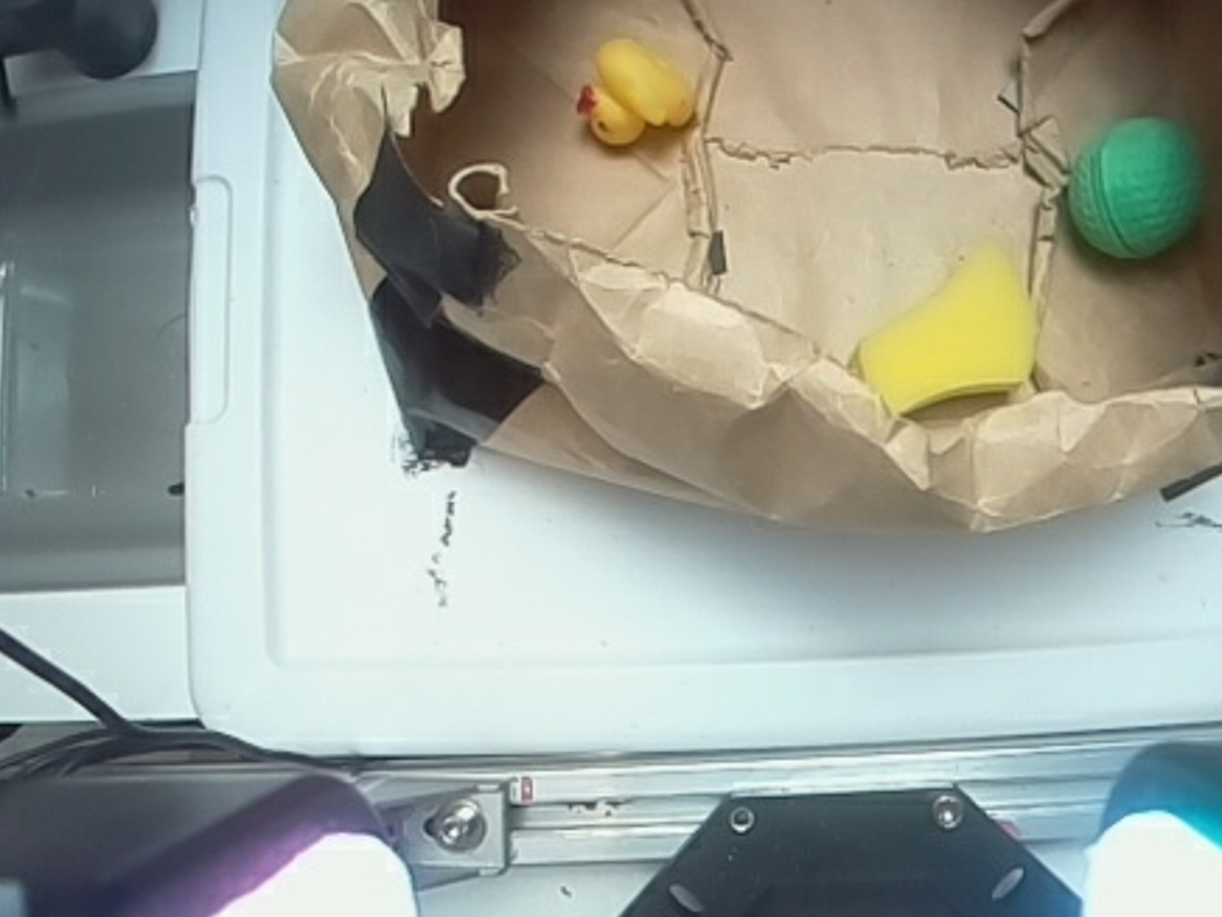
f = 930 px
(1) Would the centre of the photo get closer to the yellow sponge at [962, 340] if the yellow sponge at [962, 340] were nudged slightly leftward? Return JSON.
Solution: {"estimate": "yes"}
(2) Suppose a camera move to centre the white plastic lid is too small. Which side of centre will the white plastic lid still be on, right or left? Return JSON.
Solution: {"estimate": "right"}
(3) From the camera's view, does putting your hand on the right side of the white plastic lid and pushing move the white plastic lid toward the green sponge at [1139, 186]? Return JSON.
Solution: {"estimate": "no"}
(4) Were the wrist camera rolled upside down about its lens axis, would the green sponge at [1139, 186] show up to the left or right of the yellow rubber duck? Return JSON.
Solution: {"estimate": "left"}
